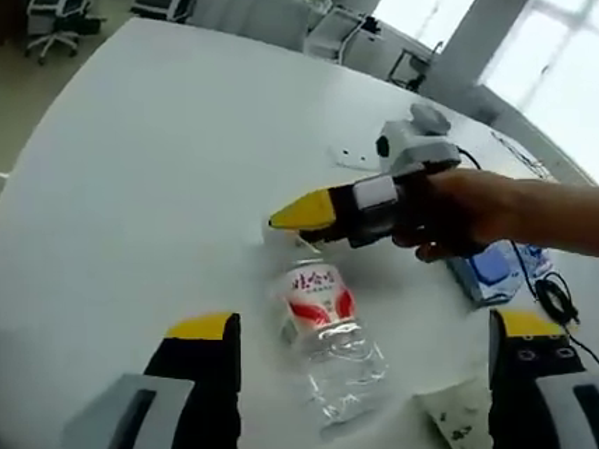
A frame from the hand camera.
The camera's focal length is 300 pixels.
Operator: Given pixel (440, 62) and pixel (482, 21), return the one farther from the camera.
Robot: pixel (440, 62)
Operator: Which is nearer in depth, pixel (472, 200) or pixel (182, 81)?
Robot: pixel (472, 200)
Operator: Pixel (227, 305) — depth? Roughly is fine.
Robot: about 0.23 m
